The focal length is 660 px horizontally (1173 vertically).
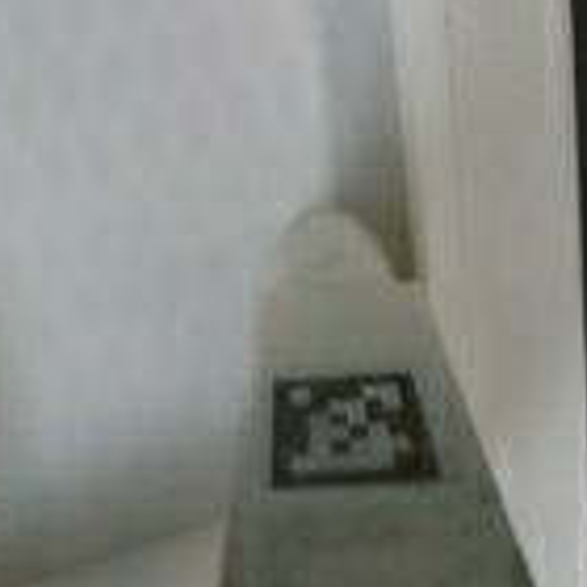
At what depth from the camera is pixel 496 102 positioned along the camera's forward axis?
0.112m

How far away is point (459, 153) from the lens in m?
0.114

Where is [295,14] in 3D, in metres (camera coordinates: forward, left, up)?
(0.135, 0.000, 0.032)

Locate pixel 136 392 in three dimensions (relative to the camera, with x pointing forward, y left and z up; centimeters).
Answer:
(14.8, 3.5, -1.2)

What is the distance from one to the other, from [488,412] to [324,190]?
1.69 inches

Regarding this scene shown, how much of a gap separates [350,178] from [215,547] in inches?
2.12

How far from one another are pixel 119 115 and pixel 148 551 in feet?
0.181

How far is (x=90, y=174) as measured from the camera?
0.141m

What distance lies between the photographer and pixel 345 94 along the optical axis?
137 millimetres

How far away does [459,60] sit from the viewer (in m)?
0.111

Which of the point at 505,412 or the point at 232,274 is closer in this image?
the point at 505,412

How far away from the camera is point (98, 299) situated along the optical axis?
145mm

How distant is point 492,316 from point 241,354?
0.182ft

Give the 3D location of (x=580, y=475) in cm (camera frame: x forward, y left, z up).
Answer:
(12.3, -5.4, -1.9)

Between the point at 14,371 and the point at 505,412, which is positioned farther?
the point at 14,371

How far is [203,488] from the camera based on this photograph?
0.152m

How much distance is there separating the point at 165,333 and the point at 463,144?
0.069 m

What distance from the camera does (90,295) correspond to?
145 millimetres

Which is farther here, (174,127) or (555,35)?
(174,127)

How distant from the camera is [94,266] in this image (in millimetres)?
144
